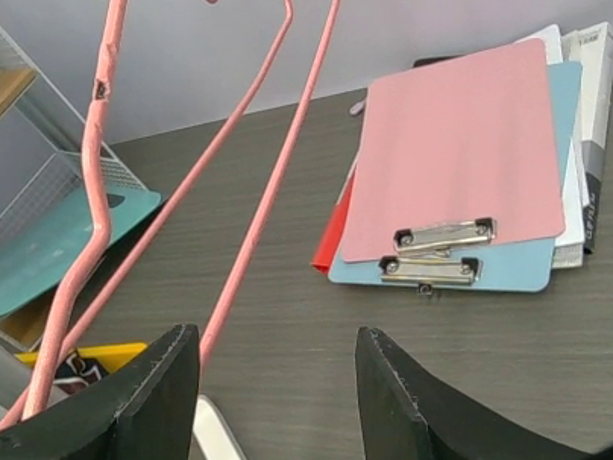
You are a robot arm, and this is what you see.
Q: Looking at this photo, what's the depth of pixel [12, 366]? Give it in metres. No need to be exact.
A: That's 0.26 metres.
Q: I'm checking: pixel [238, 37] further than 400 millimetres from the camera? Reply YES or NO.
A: YES.
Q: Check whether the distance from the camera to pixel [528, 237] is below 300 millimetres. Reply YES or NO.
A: NO.
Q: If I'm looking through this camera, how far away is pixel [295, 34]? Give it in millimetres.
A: Approximately 835 millimetres.
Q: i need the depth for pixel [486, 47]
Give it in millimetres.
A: That's 785 millimetres.
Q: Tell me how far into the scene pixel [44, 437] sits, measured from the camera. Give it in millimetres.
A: Around 74 millimetres.
